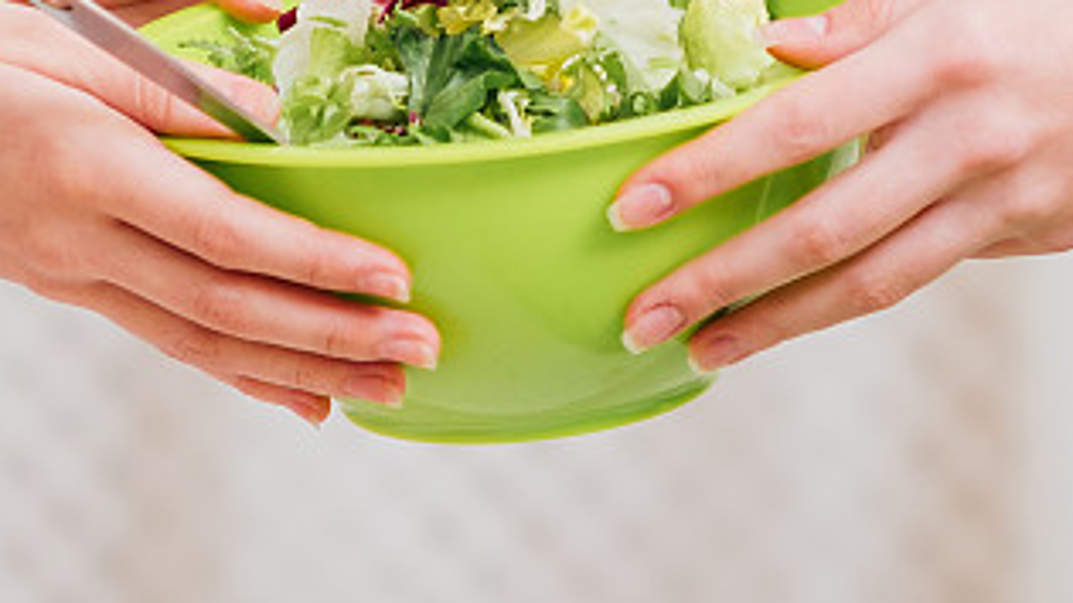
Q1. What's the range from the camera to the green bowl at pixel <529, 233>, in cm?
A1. 114.4 centimetres or so.

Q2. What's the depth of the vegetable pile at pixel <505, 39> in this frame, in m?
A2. It's 1.227 metres away.

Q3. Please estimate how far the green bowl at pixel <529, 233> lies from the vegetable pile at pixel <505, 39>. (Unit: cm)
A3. ~10.4 centimetres

